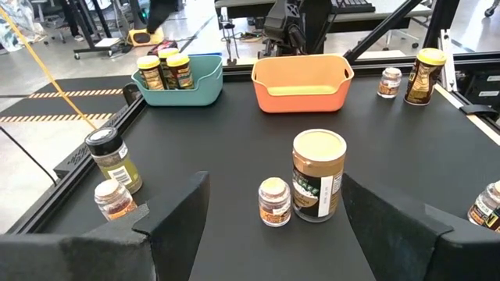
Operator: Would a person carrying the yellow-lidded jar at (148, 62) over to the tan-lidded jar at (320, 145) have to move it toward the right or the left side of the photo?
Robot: Right
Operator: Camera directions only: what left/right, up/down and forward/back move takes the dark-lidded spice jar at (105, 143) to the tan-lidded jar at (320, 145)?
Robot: 28.0 centimetres right, 0.3 centimetres down and 5.6 centimetres back
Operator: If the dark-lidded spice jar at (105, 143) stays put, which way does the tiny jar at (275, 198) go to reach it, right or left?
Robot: Left
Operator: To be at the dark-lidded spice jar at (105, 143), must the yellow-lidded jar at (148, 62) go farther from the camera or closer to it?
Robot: Closer
